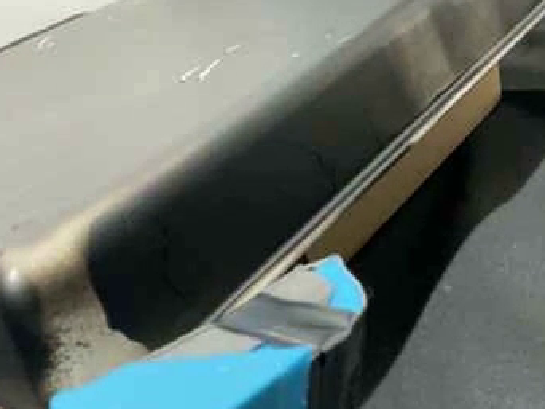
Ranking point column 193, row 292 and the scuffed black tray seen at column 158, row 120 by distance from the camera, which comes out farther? the scuffed black tray seen at column 158, row 120
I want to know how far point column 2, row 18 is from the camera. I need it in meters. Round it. roughly 1.17 meters
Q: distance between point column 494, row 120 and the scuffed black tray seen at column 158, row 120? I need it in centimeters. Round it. roughly 25 centimeters
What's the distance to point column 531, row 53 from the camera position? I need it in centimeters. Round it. roughly 49 centimeters
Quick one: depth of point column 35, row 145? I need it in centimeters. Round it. roughly 23 centimeters
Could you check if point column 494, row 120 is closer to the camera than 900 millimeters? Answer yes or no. yes
